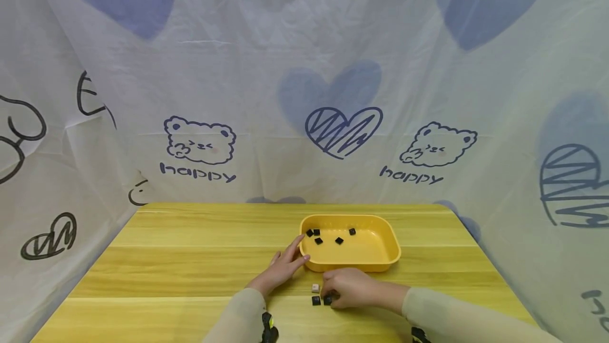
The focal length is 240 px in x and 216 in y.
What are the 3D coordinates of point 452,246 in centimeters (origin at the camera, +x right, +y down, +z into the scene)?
(40.3, 22.9, 66.1)

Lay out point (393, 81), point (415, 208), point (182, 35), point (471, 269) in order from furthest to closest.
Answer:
point (415, 208) > point (471, 269) > point (393, 81) > point (182, 35)

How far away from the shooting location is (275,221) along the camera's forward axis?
28.72 inches

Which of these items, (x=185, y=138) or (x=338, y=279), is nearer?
(x=338, y=279)

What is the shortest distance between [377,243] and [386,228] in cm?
5.3

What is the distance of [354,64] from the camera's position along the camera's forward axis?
1.568 ft

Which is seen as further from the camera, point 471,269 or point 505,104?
point 471,269

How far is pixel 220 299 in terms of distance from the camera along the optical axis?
52.4 cm

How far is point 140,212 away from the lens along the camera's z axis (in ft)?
2.43

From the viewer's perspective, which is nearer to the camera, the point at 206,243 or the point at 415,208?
the point at 206,243

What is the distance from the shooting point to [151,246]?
633 millimetres

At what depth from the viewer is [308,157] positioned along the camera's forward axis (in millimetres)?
650

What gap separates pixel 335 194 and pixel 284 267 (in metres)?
0.33

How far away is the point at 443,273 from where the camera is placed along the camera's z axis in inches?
23.48

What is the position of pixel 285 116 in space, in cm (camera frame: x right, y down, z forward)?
(-4.9, -14.1, 55.3)

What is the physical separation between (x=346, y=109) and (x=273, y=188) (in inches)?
13.85

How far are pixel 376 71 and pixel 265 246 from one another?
54.0 centimetres

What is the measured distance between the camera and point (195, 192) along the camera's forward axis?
0.75 metres

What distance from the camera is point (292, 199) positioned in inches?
30.95

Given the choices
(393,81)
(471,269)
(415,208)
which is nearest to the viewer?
(393,81)

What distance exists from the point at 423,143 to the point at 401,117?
0.12 meters

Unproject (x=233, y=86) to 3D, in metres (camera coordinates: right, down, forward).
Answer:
(-0.156, -0.200, 0.509)

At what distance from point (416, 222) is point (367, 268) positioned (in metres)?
0.24
